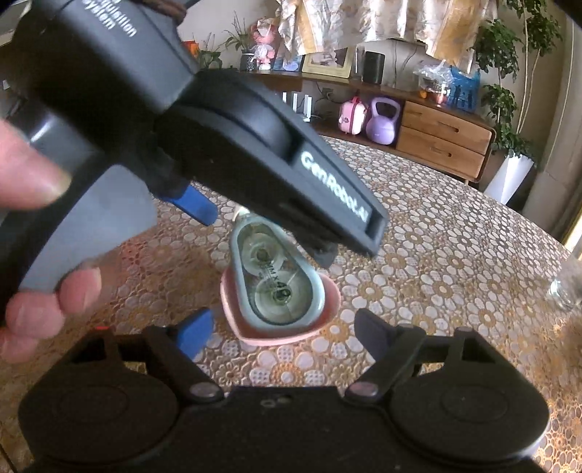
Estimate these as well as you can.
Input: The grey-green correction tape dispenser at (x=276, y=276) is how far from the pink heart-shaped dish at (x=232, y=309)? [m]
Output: 0.033 metres
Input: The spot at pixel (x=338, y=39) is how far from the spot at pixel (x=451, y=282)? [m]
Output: 1.703 metres
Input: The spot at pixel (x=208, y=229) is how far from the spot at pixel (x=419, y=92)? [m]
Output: 1.588 metres
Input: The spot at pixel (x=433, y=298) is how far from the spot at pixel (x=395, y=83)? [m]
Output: 1.713 metres
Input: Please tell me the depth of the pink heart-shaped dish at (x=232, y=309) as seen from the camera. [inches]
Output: Around 6.0 inches.
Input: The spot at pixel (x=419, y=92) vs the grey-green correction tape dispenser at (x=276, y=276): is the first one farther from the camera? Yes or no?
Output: Yes.
